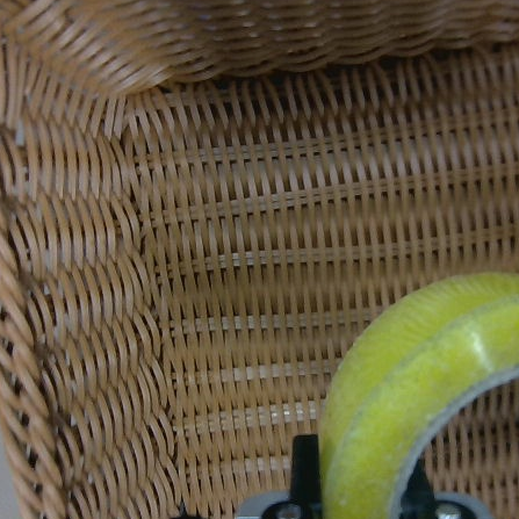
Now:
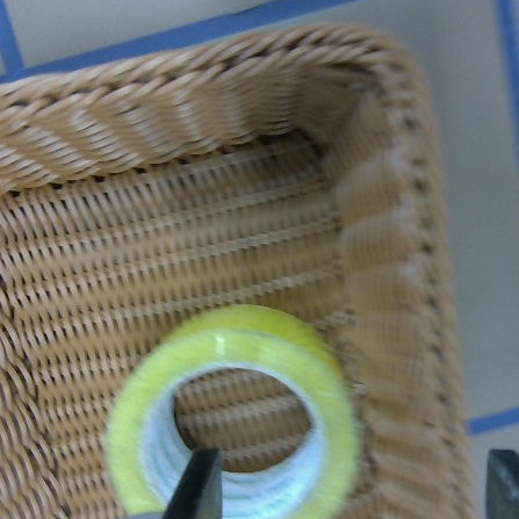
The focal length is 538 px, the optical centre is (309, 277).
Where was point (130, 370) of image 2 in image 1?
[287, 332]
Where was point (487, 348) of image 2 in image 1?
out of view
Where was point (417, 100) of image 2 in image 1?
out of view
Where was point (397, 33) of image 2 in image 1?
out of view
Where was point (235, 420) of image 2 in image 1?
hidden
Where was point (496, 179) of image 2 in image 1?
out of view
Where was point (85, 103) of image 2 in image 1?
out of view
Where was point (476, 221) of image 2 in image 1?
out of view
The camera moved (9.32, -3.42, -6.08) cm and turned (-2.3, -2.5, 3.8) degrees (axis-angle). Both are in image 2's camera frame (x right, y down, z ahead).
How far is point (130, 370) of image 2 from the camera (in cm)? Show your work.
Match in image 1: (287, 332)
Lens distortion: small
Corrected for the turn = (287, 332) rotated by (2.3, 2.5, -3.8) degrees = (313, 311)
Parallax in x = 313 - 130 = 183 px
Pixels from centre = 313 - 309 = 4 px
Depth = (focal length · move right - pixels from centre · move ahead) / parallax = (538 · 9.32 - 4 · (-6.08)) / 183 = (5014.16 - (-24.32)) / 183 = 5038.48 / 183 = 27.5 cm
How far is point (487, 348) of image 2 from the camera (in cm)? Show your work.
Match in image 1: out of view, so can't triangulate
Depth by eye ≈ 29.4 cm
